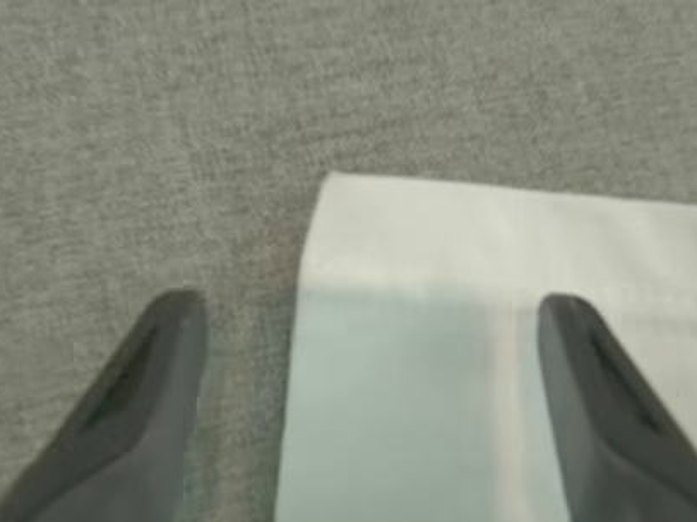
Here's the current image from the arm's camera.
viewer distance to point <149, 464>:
0.083 metres
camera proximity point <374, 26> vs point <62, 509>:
Point <62, 509>
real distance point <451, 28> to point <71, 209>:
0.064 metres
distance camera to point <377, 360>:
0.117 metres
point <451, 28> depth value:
0.131 metres
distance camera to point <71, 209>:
0.118 metres
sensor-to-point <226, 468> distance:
0.110 metres
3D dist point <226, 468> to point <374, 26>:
0.070 metres
